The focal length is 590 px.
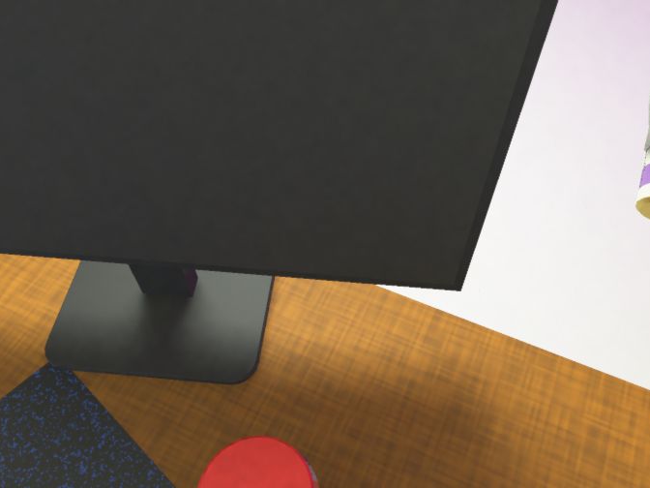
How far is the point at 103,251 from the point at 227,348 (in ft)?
0.503

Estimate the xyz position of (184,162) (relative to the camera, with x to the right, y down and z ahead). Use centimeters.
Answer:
(-10.6, -6.2, 44.5)

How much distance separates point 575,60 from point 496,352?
5.596ft

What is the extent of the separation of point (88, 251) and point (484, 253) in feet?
3.784

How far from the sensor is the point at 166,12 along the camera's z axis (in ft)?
1.122

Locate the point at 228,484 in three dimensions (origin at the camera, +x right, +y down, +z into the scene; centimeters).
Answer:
(-6.5, 16.3, 40.1)

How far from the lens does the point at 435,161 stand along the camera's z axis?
41.5 cm

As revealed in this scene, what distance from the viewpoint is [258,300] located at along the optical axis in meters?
0.631

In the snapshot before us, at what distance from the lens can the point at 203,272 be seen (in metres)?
0.654

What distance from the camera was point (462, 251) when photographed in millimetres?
498

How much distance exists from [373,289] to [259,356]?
5.72 inches

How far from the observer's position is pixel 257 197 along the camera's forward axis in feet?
1.540

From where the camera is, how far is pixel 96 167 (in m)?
0.462

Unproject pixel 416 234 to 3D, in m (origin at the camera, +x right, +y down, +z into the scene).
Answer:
(0.076, -0.008, 0.487)

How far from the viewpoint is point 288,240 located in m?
0.513

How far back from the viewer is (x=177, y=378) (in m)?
0.584

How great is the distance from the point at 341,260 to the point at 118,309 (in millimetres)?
260

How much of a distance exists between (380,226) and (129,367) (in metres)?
0.297
